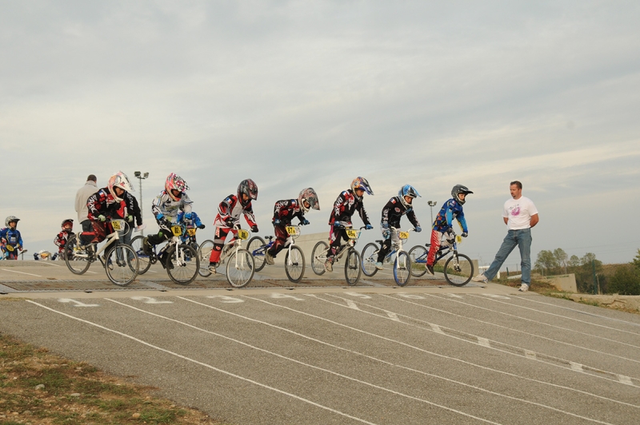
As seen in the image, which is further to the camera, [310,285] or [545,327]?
[310,285]

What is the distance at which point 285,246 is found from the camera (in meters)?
14.8

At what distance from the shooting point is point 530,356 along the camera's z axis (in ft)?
31.1

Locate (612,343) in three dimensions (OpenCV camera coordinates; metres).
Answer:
(4.87, 2.18, 11.04)

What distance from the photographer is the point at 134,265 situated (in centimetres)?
1224

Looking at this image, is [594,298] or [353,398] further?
[594,298]

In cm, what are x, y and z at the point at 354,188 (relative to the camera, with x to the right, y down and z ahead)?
(79, -56, 1533)

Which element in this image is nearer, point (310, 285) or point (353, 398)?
point (353, 398)

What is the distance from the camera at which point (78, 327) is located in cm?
857

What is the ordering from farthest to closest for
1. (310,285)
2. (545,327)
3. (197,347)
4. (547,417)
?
(310,285) → (545,327) → (197,347) → (547,417)

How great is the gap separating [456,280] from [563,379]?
7.36m

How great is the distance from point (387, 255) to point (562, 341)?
18.5 feet

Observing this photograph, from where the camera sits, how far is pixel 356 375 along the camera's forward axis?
7.75 m

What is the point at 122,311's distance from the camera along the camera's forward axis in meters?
9.70

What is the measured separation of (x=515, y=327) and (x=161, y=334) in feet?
20.0

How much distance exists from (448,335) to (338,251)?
17.3 feet

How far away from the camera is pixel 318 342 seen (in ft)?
29.6

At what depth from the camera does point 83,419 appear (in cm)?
585

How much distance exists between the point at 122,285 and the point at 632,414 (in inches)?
341

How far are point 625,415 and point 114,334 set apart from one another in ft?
20.0

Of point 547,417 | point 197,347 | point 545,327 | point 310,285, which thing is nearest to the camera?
point 547,417

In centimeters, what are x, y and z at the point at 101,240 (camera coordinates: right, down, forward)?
(-430, 56, 1304)

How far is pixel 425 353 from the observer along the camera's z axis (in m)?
9.00
